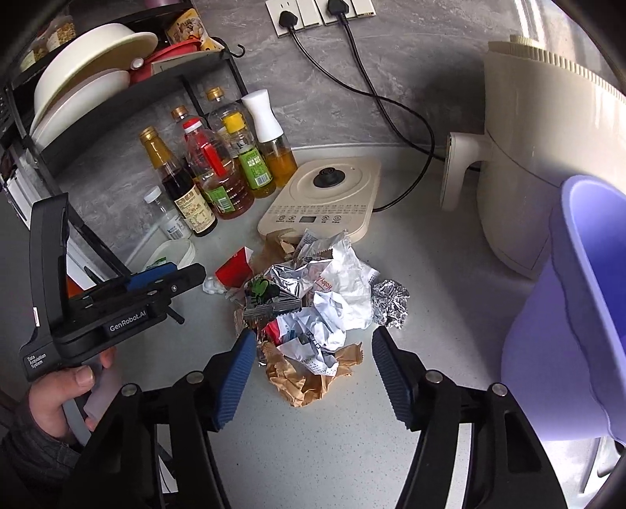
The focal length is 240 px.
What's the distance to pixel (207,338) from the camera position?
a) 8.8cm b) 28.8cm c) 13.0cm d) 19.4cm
b
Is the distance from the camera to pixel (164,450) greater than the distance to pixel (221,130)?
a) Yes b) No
b
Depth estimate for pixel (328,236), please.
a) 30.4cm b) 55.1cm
a
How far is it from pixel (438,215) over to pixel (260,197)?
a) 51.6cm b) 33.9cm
b
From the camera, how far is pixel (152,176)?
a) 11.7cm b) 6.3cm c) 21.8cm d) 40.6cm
d
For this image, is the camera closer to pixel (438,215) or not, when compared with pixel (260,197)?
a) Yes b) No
a
